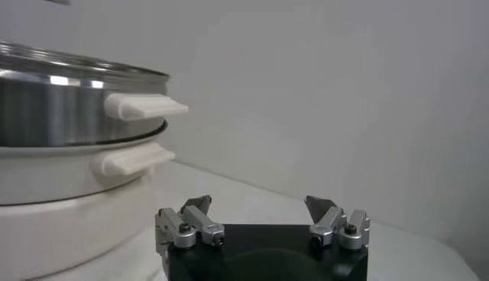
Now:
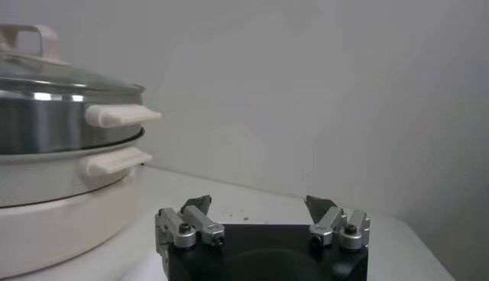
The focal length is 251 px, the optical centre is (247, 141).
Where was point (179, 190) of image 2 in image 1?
[199, 190]
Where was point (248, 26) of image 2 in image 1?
[285, 16]
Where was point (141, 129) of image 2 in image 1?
[164, 123]
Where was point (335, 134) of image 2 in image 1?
[374, 141]
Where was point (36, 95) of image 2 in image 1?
[52, 78]
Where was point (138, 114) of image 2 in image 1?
[162, 106]
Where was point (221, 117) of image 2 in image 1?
[248, 115]
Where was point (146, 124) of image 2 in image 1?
[170, 118]
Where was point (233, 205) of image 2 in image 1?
[256, 212]
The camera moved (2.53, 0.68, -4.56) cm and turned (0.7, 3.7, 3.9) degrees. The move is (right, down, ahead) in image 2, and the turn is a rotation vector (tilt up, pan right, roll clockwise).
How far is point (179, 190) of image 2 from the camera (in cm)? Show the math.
In image 1: (199, 190)
Lens distortion: small
Without the rotation = (199, 190) rotated by (-0.7, -3.7, -3.9) degrees = (185, 198)
Disparity in y = 198 − 190 = 8 px, too small to triangulate
Depth by eye ≈ 56.2 cm
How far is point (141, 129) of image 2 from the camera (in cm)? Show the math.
In image 1: (164, 123)
Lens distortion: small
Without the rotation = (164, 123) rotated by (-0.7, -3.7, -3.9) degrees = (145, 132)
Disparity in x = 145 − 141 = 4 px, too small to triangulate
Depth by eye ≈ 41.1 cm
